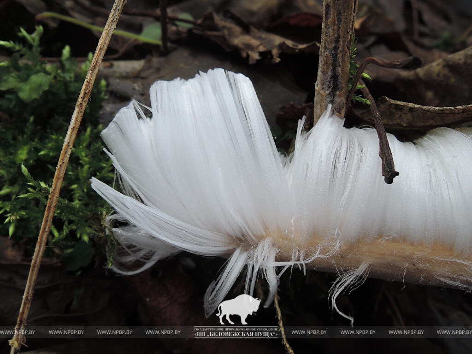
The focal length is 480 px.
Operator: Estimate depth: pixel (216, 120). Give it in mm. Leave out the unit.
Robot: 160
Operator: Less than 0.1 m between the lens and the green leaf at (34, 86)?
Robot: Nope.
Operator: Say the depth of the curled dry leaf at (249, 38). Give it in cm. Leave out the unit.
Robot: 21.6
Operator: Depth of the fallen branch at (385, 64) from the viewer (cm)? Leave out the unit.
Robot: 16.2
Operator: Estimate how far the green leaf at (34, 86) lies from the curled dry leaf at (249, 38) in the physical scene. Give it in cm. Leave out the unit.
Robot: 9.4
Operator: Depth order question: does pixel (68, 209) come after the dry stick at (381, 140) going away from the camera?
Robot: Yep.
